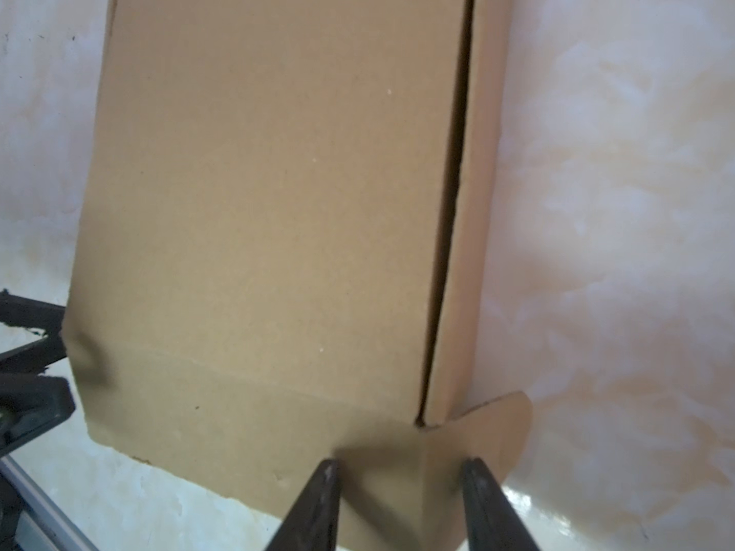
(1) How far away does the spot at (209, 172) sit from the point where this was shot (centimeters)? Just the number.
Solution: 12.0
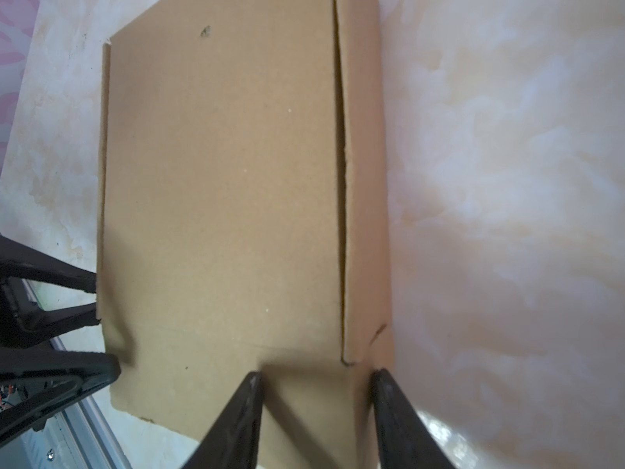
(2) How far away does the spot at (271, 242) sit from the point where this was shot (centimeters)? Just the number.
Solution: 9.3
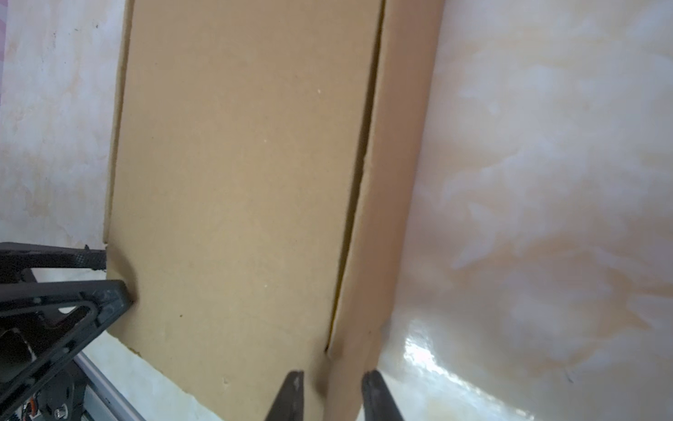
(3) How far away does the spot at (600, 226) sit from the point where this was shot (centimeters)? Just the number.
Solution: 10.7
